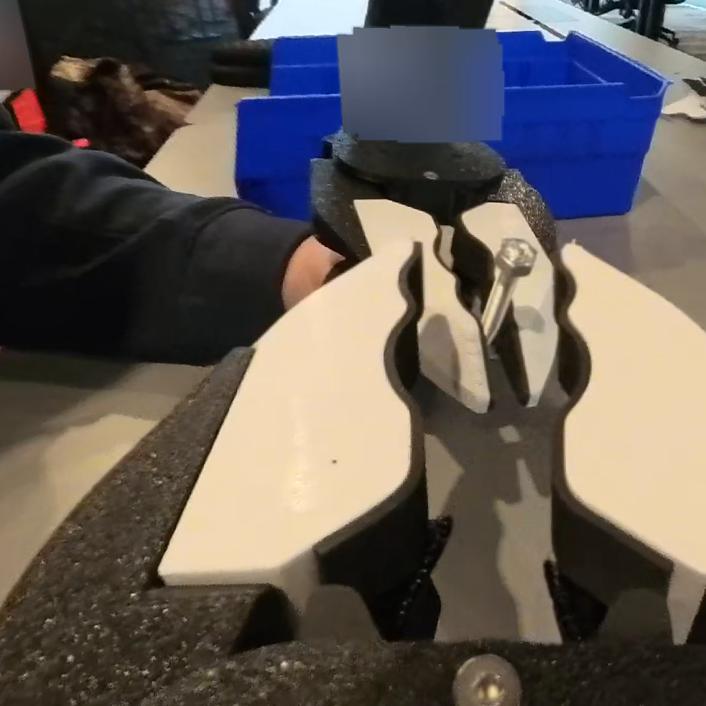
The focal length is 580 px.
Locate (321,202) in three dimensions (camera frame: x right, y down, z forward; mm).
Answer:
(-9, -55, 211)

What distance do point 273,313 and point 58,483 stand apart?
0.356 ft

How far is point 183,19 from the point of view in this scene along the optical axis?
1387 mm

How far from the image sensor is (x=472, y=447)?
0.839ft

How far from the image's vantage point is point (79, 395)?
321mm

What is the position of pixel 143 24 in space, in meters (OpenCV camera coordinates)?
(-0.448, -0.742, 1.361)

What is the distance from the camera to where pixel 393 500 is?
72 mm

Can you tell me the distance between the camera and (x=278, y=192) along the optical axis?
1.297 feet

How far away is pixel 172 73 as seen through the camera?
1.399 m

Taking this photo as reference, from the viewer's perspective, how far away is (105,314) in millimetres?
328

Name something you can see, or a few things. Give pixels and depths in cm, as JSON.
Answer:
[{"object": "bolt", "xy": [500, 299], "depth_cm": 15.4}, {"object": "nut", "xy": [516, 251], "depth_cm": 14.2}]

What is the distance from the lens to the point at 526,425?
261mm
